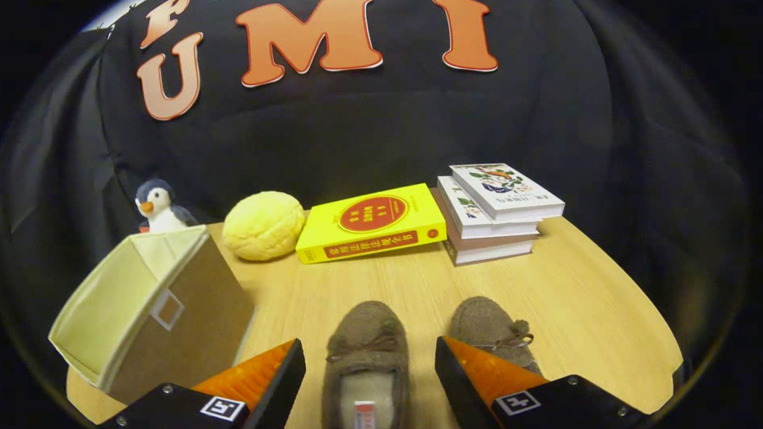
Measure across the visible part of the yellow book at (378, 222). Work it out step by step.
Physical size ~ 25.3 cm
Edge pixels: (299, 238), (439, 210)
Size in pixels = sqrt((439 - 299)**2 + (238 - 210)**2) = 143 px
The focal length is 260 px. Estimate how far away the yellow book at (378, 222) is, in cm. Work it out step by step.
Depth = focal length * physical size / size in pixels = 260 * 25.3 / 143 = 46.0 cm
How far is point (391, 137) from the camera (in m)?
0.623
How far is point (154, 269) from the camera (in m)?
0.319
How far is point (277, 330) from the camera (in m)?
0.327
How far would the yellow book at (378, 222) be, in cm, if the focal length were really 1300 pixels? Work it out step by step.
Depth = focal length * physical size / size in pixels = 1300 * 25.3 / 143 = 230.0 cm
